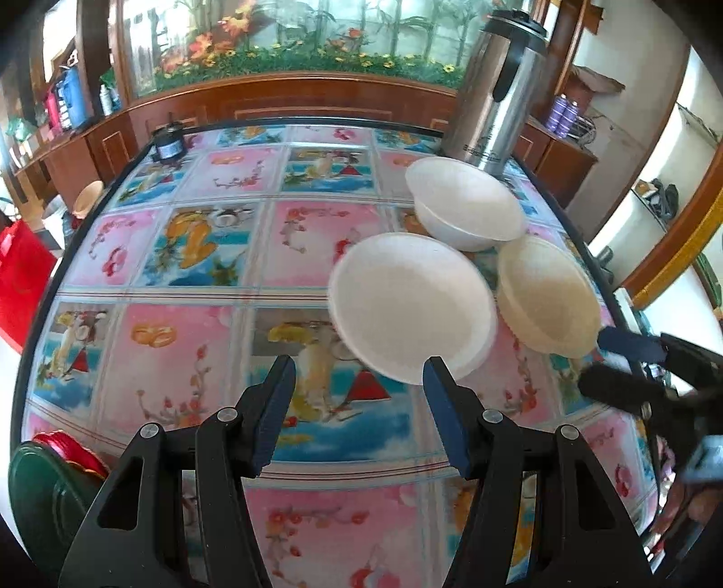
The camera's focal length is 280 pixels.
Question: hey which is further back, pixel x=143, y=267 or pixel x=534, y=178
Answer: Pixel x=534, y=178

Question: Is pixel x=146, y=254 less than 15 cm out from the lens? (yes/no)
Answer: No

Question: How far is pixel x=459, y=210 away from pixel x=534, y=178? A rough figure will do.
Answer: 30 cm

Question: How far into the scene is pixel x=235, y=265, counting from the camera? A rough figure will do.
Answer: 25 cm

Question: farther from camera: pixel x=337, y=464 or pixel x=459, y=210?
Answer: Pixel x=459, y=210

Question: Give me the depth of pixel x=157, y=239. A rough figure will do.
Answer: 26 cm

